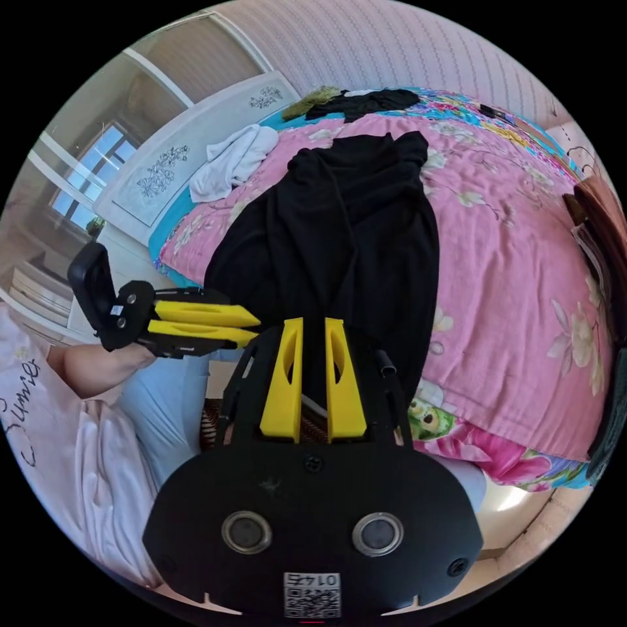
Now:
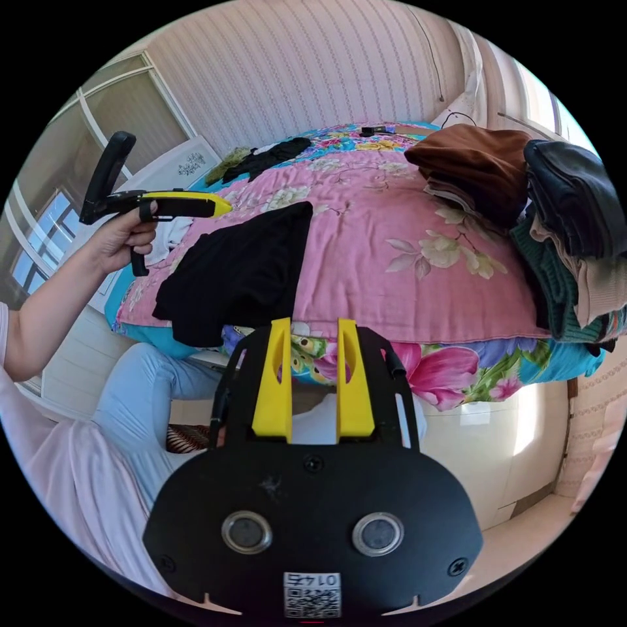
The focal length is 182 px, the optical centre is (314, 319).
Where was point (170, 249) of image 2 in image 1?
[233, 186]
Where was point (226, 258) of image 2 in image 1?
[327, 226]
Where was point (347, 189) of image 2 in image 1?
[499, 183]
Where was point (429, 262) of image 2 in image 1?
[572, 353]
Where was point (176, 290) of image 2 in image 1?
[237, 254]
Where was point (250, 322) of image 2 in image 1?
hidden
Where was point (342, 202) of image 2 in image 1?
[496, 200]
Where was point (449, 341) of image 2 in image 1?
[545, 452]
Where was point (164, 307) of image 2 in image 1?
[217, 273]
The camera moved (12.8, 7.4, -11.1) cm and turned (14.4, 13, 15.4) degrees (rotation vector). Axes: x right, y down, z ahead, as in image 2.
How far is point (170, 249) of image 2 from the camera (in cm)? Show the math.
In image 1: (233, 186)
Lens distortion: too large to triangulate
Depth by eye ≈ 57.1 cm
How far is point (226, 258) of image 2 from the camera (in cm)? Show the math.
In image 1: (327, 226)
Lens distortion: too large to triangulate
Depth by eye ≈ 36.0 cm
